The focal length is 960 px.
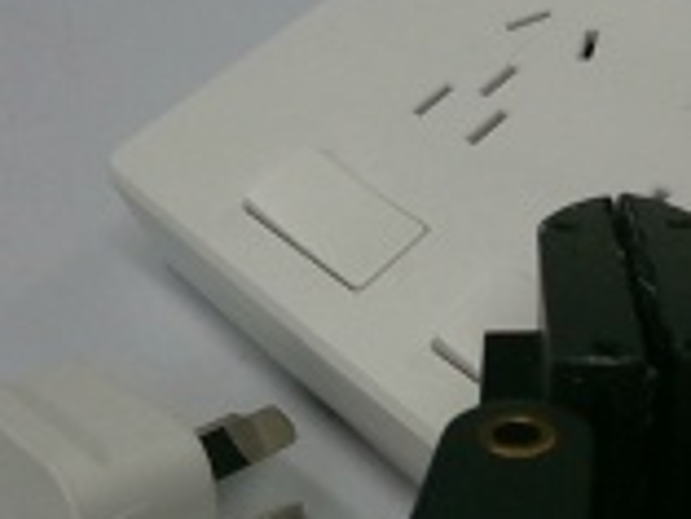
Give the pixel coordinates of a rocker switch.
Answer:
(332, 217)

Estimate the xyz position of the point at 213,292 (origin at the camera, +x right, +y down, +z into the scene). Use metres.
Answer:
(-0.020, 0.005, 0.163)

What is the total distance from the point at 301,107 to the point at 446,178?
0.035 meters

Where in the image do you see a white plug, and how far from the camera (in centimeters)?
(90, 499), 10.9 centimeters

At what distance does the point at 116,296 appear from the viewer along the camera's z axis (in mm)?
185

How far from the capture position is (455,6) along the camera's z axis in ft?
0.553

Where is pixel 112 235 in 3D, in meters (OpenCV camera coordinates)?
(-0.044, -0.005, 0.198)

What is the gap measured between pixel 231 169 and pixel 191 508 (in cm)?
6.2

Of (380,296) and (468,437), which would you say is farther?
(380,296)

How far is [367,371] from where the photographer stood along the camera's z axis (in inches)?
4.83

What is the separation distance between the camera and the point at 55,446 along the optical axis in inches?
4.49

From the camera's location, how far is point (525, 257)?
12.5 centimetres

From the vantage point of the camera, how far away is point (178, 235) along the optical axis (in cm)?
15.5

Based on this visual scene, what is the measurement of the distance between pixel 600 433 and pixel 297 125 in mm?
98

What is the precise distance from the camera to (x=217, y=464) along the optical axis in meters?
0.128

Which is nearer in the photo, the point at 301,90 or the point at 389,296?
the point at 389,296

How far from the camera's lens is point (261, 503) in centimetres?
14.4

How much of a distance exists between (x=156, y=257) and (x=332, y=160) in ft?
0.175

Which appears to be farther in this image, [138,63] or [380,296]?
[138,63]
